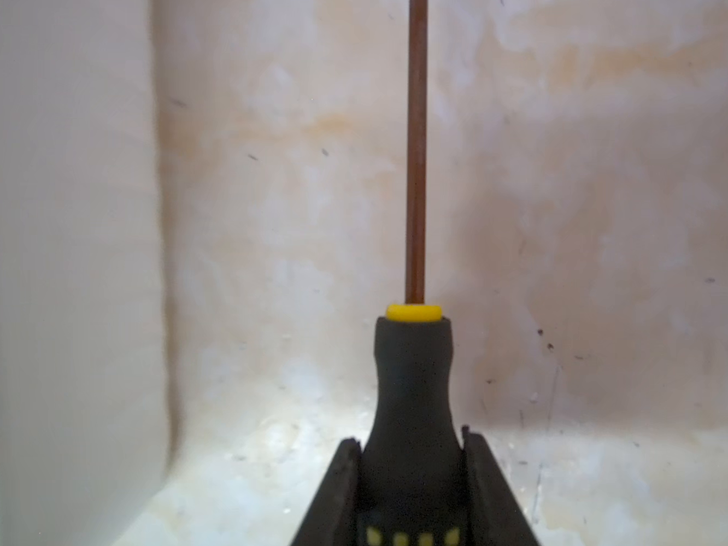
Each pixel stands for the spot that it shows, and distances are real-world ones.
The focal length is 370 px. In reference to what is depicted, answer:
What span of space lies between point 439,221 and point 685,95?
82 millimetres

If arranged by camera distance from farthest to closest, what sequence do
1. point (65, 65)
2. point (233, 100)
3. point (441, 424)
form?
1. point (233, 100)
2. point (65, 65)
3. point (441, 424)

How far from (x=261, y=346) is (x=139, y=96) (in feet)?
0.28

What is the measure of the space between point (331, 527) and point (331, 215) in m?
0.09

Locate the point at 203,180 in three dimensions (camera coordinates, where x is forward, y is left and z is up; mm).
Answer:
(135, 55, 30)

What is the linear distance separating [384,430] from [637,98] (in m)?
0.12

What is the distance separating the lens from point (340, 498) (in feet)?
0.22

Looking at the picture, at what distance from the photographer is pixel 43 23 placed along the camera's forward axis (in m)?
0.10

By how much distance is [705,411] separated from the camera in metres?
0.10

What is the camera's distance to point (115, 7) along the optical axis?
0.12 meters

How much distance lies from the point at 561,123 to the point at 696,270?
0.192 feet

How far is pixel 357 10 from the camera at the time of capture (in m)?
0.12

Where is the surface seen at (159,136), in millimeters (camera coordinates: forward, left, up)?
(138, 72, 45)

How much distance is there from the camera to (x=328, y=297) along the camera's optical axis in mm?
127

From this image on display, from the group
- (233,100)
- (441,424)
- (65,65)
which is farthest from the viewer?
(233,100)

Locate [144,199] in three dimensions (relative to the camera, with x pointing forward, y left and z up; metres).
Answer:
(0.130, 0.072, 0.023)

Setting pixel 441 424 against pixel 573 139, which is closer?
pixel 441 424

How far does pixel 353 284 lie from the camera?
124mm

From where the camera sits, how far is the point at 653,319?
10.5 centimetres

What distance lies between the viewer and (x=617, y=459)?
0.360 ft

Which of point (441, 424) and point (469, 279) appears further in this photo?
point (469, 279)

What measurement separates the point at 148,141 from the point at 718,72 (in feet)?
0.59

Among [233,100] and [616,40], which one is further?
[233,100]
